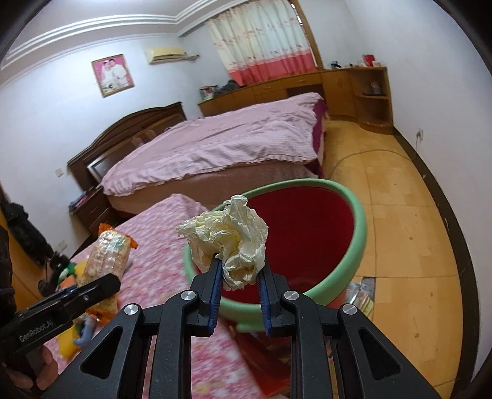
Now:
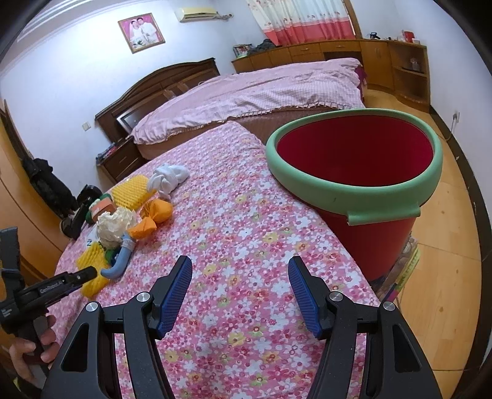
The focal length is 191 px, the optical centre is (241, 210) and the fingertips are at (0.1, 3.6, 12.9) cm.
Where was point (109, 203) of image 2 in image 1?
[73, 280]
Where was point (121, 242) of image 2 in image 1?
[84, 320]
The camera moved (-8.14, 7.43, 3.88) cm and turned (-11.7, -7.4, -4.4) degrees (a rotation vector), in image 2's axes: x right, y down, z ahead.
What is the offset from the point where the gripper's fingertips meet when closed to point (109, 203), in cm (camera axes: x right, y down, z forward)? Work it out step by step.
Match in image 1: (73, 280)
Lens distortion: too large to triangulate
Depth by eye ~ 26.2 cm
Right of the camera ~ -21.9 cm
Down from the camera ~ -1.2 cm
From the fingertips = (right, down, depth) - fingertips = (-21.9, -1.2, 26.2) - (0.1, 3.6, 12.9) = (-22.0, -4.8, 13.3) cm
If I closed now, would that point be between the fingertips? no
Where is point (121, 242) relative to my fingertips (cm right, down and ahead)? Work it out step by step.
Match in image 1: (84, 320)
Lens distortion: too large to triangulate
Depth by eye ~ 21.7 cm
Right of the camera ~ -16.3 cm
Down from the camera ~ 4.3 cm
From the fingertips = (right, down, depth) - fingertips = (-16.3, 4.3, 21.7) - (0.1, 3.6, 12.9) = (-16.4, 0.7, 8.8) cm
If I closed now, would that point be between the fingertips? no
